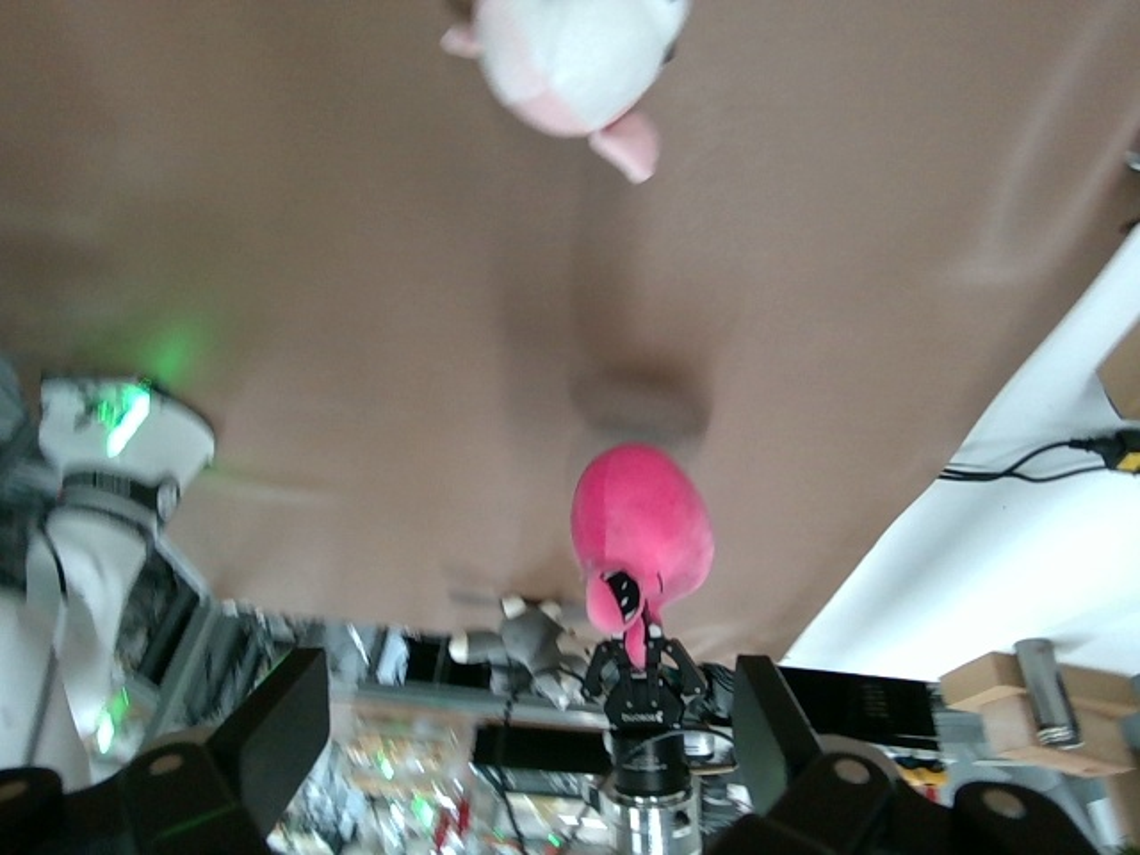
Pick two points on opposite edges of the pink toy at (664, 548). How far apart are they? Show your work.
True span: about 12.9 cm
Opposite edges: (583, 566), (711, 539)
Apparent span = sqrt((711 - 583)^2 + (566 - 539)^2) = 131 px
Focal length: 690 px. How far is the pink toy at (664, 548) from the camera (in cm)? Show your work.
Depth = focal length * true span / apparent span = 690 * 12.9 / 131 = 67.9 cm
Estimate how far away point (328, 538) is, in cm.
119.9
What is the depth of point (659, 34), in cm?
35.7
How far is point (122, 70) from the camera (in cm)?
54.6
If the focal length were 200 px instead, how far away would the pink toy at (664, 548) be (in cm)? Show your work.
Depth = focal length * true span / apparent span = 200 * 12.9 / 131 = 19.7 cm
